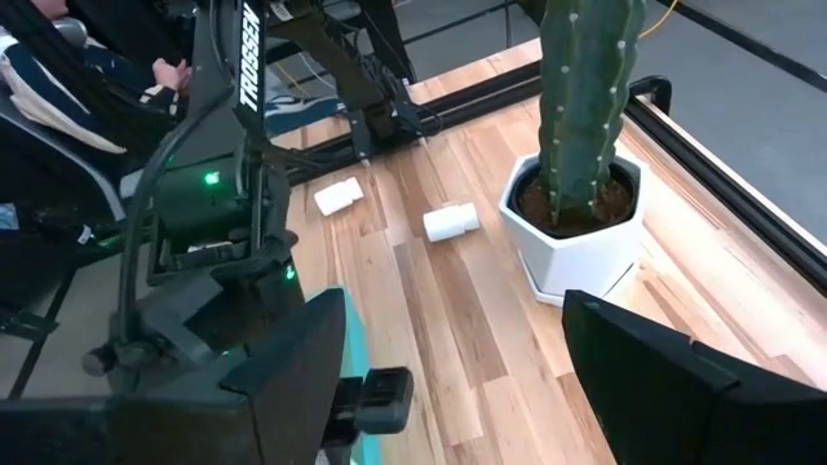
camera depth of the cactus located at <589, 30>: 10.6 inches
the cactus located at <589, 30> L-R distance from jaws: right by 3.9 inches
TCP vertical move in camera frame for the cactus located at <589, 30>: up
